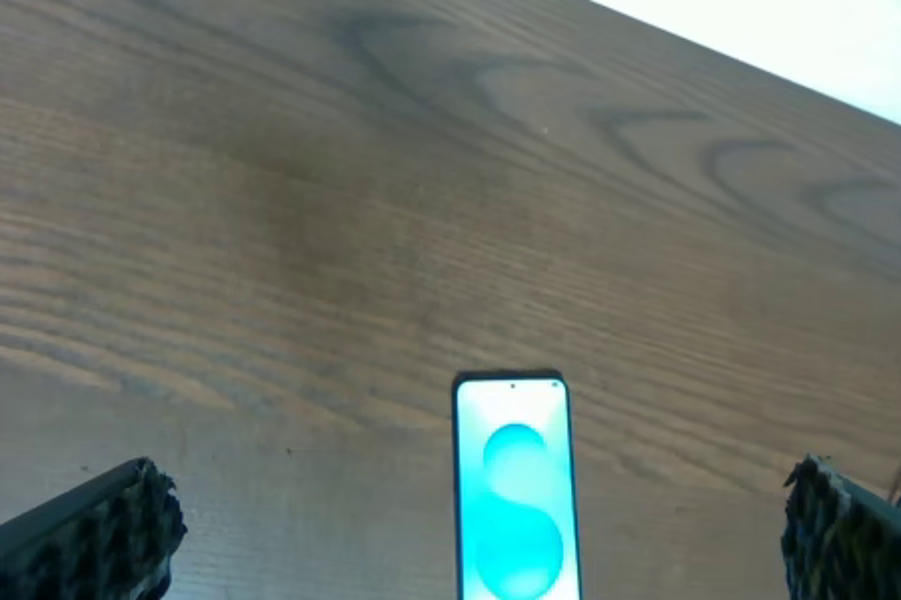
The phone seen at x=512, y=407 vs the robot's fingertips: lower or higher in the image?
higher
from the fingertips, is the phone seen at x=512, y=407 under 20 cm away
no
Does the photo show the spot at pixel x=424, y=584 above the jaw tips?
no
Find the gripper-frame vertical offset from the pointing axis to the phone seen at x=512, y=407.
down by 17.4 cm
